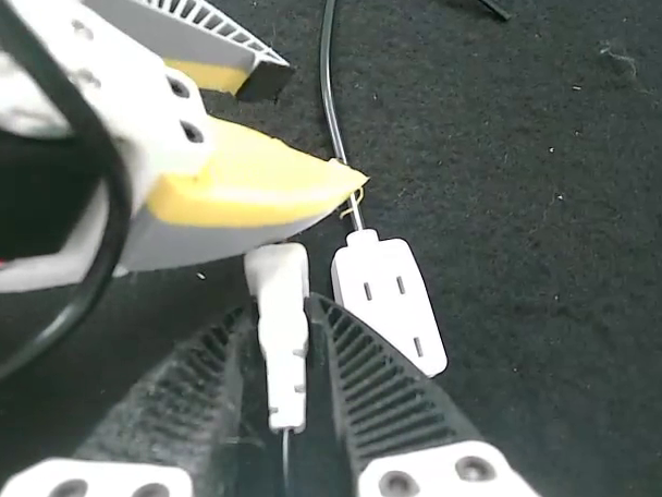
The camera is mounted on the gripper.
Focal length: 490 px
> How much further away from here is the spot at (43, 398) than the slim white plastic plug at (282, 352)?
2.0 inches
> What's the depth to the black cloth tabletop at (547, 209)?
8.4 inches
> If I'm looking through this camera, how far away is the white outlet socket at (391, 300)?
6.7 inches
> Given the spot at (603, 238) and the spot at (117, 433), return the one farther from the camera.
The spot at (603, 238)
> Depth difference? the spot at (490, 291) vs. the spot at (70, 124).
5.3 inches
